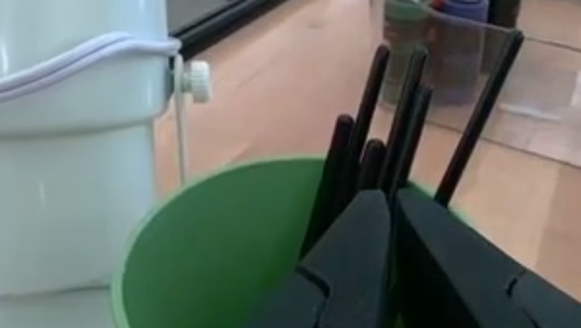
Between point (277, 94) and point (47, 119), how far is it, in centimetres? Format: JSON
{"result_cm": 28.6}
Of point (277, 94) and point (481, 266), which is a longer way from the camera? Format: JSON
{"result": "point (277, 94)"}
Please report the distance between the lens and point (47, 119). (in centimetres) Format: JSON
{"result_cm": 19.9}
Say the depth of point (204, 84). (in centimetres) Format: JSON
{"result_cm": 24.6}
Between point (336, 39) and point (322, 134), how far is it, in centimetres? Format: JSON
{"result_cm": 16.4}
Identify the one closer to the camera: point (452, 57) or point (336, 39). Format: JSON
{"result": "point (452, 57)"}
